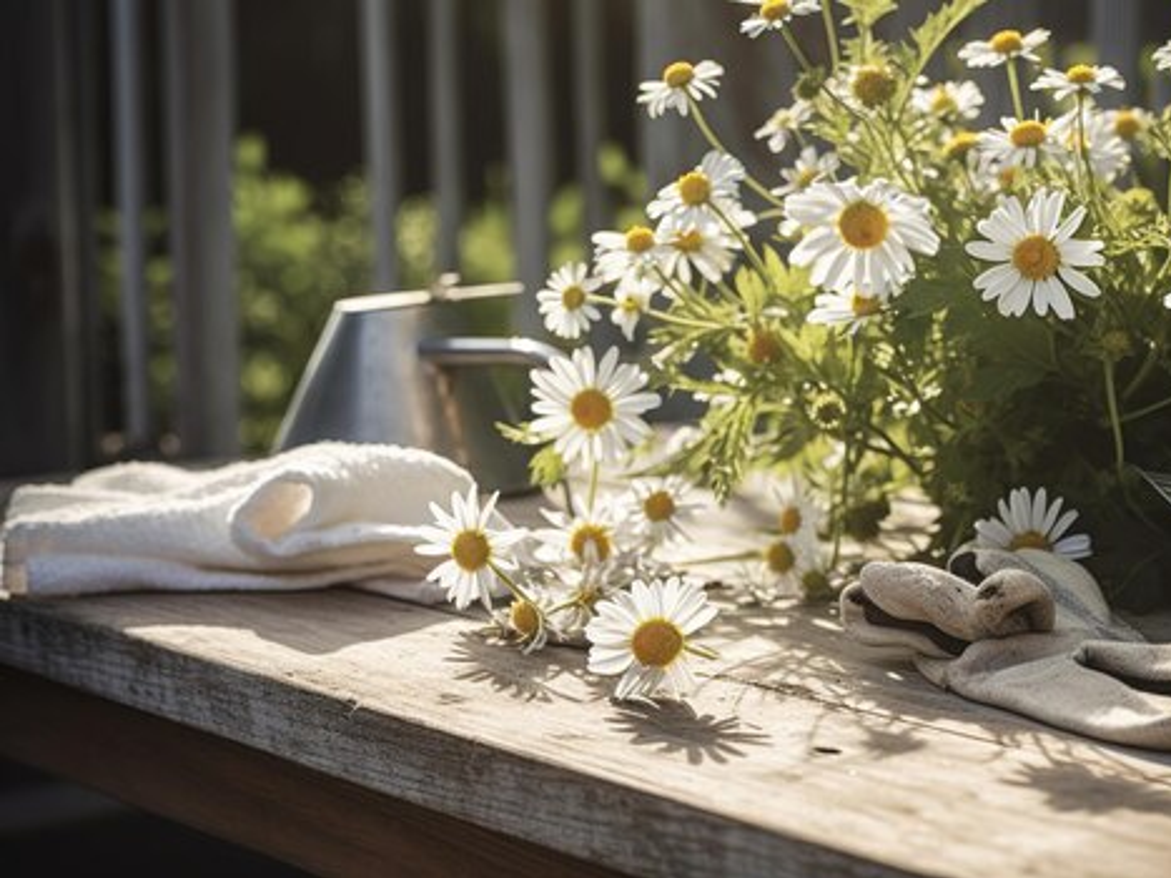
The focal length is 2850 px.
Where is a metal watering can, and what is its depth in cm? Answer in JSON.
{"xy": [422, 377], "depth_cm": 161.5}
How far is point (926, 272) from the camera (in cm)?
132.3
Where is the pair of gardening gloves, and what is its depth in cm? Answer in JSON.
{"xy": [1081, 655], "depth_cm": 117.8}
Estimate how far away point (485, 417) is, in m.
1.633
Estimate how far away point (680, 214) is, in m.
1.355
